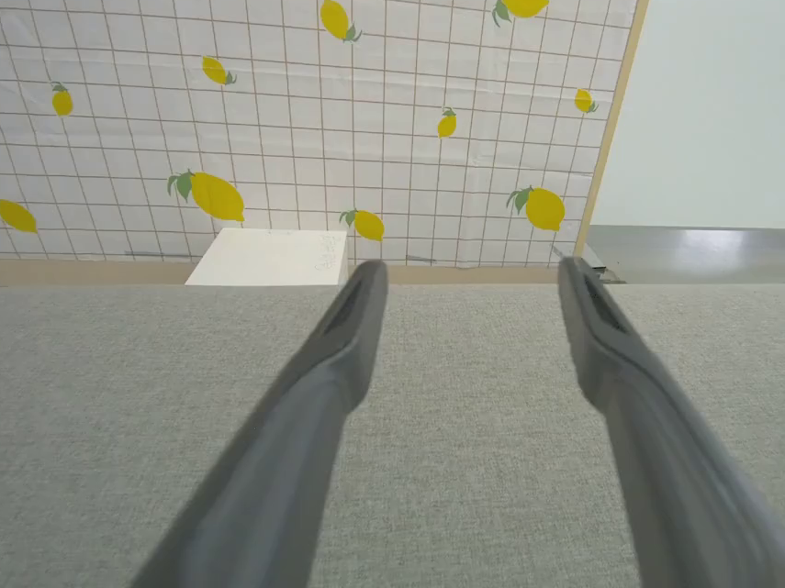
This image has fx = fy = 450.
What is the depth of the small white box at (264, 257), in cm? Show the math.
Real size ≈ 23.2 cm
Edges: (203, 256), (345, 259)
Apparent size = √((345 − 203)² + (259 − 256)²) = 142 px
Distance from the camera = focal length × real size ÷ apparent size = 450 × 23.2 ÷ 142 = 73.5 cm
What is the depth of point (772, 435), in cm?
24.0
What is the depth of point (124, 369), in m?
0.245
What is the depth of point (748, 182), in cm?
112.5
